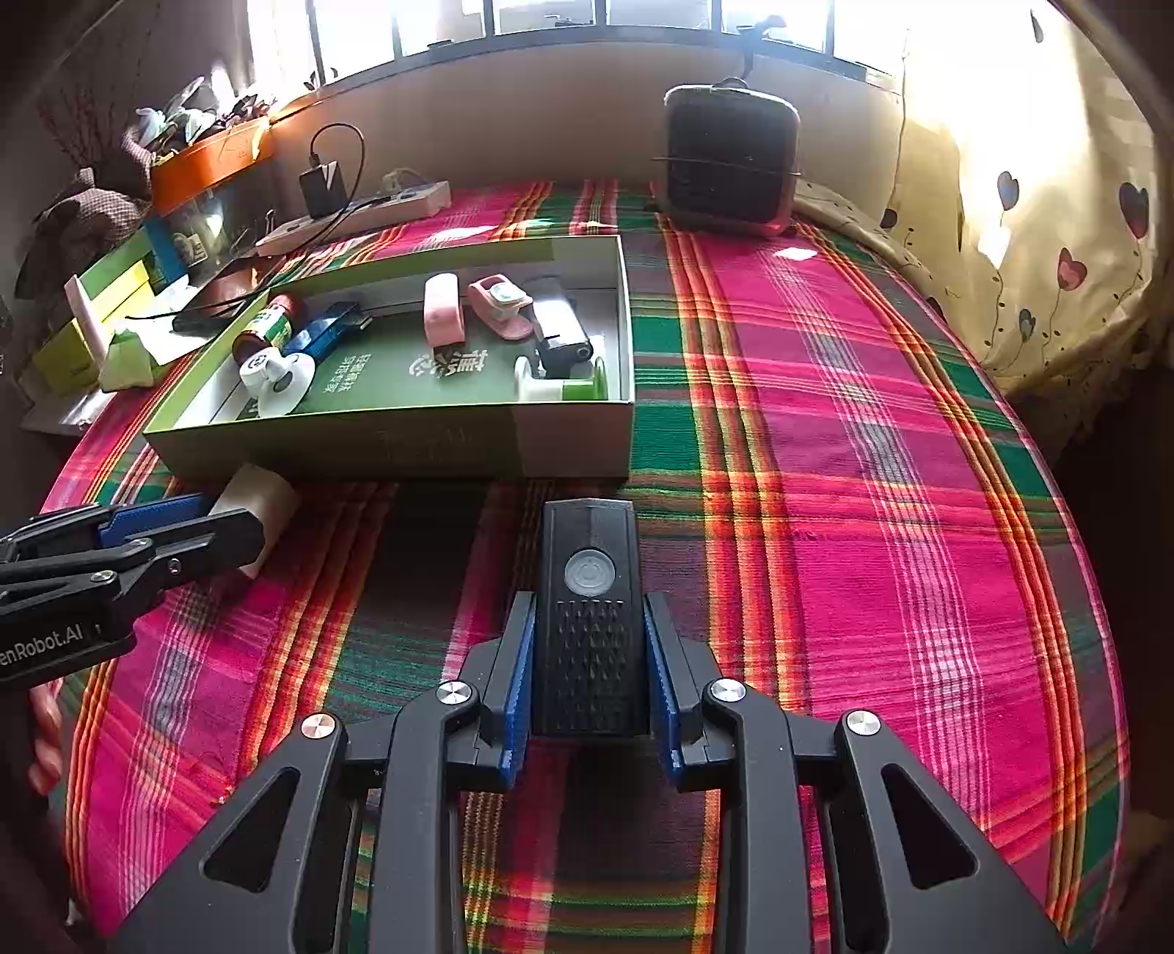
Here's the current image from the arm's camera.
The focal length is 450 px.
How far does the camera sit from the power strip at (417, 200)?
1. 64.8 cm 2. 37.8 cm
2
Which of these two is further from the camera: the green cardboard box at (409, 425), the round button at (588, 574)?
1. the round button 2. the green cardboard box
2
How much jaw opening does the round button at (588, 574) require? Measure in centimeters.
1.3 cm
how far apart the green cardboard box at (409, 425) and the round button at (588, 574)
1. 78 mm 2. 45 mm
1
